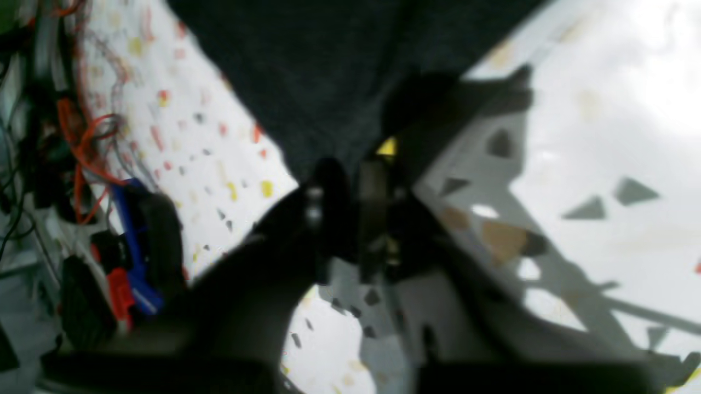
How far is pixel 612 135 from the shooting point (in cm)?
7.6

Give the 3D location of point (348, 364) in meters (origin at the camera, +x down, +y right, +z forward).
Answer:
(0.084, -0.004, 0.153)

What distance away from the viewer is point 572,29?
7.4 centimetres

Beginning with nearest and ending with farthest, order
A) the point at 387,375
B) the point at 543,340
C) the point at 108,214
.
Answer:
the point at 543,340 → the point at 387,375 → the point at 108,214

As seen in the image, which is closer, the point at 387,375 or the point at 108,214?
the point at 387,375

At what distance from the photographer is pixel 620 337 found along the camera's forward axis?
0.287 ft

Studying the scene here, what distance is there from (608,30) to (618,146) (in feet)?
0.093

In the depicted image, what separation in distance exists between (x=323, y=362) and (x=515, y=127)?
0.495ft

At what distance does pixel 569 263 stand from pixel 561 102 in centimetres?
4.8

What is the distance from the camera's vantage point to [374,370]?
0.142 meters

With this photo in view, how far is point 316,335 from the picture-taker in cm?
16.1

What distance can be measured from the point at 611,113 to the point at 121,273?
0.352 m

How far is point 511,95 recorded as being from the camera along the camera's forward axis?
86 mm

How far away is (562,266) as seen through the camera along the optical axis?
91mm

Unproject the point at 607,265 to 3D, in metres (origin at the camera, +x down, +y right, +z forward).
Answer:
(0.019, 0.072, 0.084)

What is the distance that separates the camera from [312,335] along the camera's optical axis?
6.42 inches

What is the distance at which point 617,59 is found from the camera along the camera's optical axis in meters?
0.071

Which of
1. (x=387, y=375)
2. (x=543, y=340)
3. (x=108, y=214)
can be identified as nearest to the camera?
(x=543, y=340)

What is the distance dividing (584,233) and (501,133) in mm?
37

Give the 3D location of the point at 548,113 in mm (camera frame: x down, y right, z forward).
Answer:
(-24, 53, 82)
